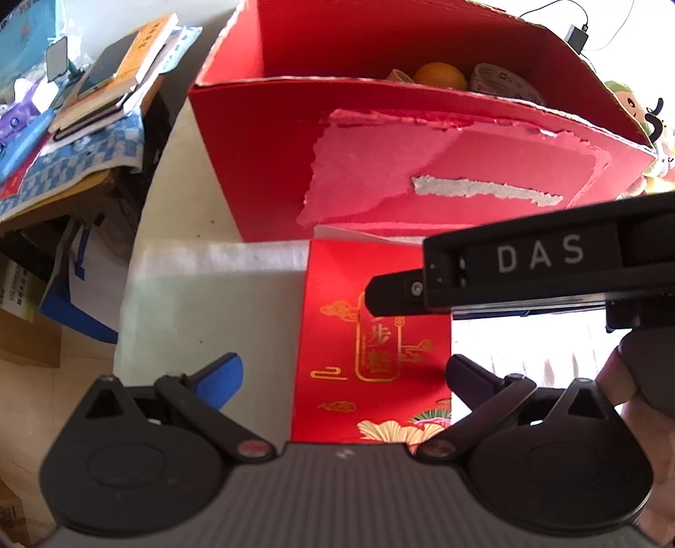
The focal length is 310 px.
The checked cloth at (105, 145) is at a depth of 27 centimetres.
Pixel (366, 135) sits 13 centimetres from the camera.
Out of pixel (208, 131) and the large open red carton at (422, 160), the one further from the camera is the large open red carton at (422, 160).
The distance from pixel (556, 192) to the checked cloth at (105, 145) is 45 centimetres.
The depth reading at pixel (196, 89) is 10 centimetres.
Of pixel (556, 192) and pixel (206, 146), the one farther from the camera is pixel (556, 192).
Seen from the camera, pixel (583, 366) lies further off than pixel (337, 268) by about 3 centimetres.
